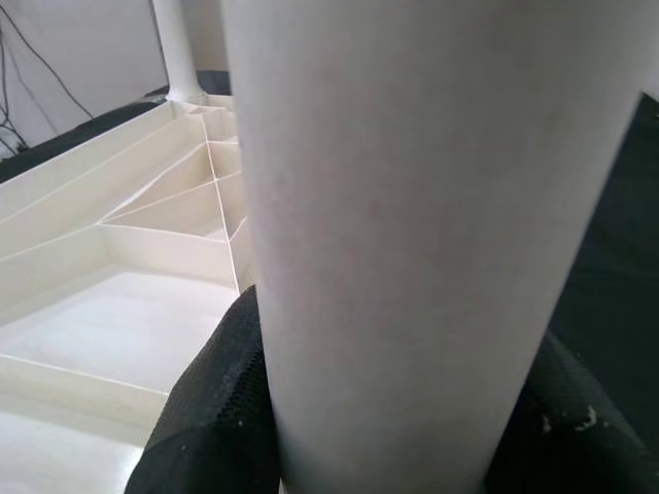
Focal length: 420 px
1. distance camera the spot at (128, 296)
222 millimeters
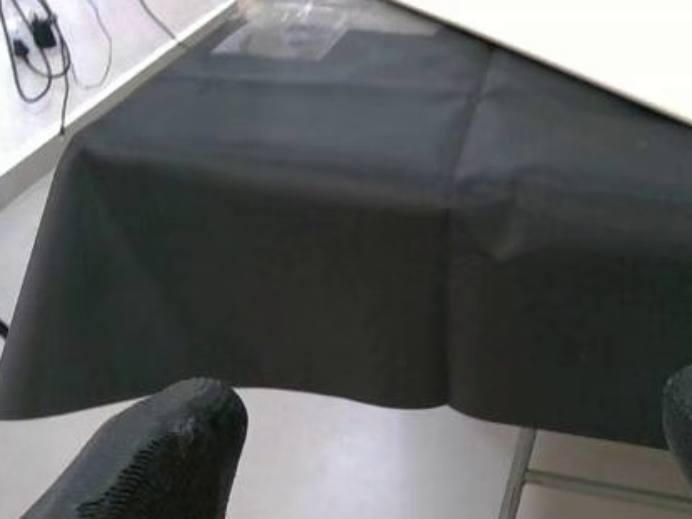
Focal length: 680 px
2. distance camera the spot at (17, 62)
1669 millimeters
